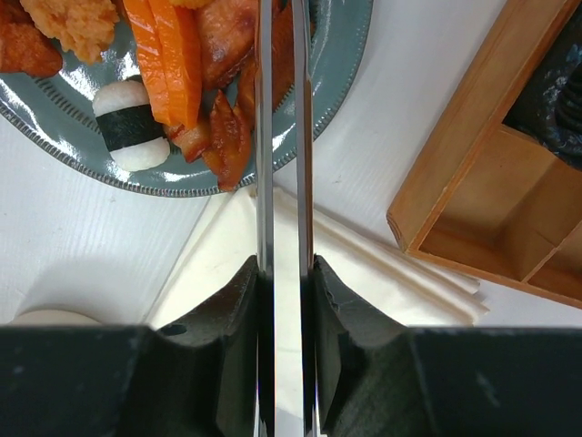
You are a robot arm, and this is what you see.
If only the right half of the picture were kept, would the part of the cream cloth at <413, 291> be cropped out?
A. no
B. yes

A

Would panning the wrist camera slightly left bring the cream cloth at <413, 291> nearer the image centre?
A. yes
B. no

B

